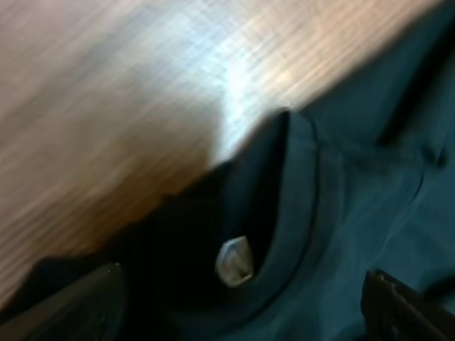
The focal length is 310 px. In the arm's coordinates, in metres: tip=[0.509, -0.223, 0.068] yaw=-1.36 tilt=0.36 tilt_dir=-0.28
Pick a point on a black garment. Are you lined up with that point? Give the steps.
Black garment: at (389, 180)
Where the gripper would land: (221, 217)
Gap right in the picture ≈ 0.090 m
Gap up in the picture ≈ 0.020 m
Picture right, in the arm's axes = (cos(yaw), sin(yaw)) = (cos(-1.36), sin(-1.36)) = (0.209, -0.978)
Picture up, in the arm's axes = (-sin(yaw), cos(yaw)) = (0.978, 0.209)
Move = gap right × picture right + gap up × picture up = 0.090 × (0.209, -0.978) + 0.020 × (0.978, 0.209) = (0.038, -0.084) m
Goal = tip + move = (0.509, -0.223) + (0.038, -0.084) = (0.547, -0.307) m
Length of the move = √(0.038² + (-0.084)²) = 0.092 m
Lined up (within 0.02 m)? 0.092 ≥ 0.02, so no
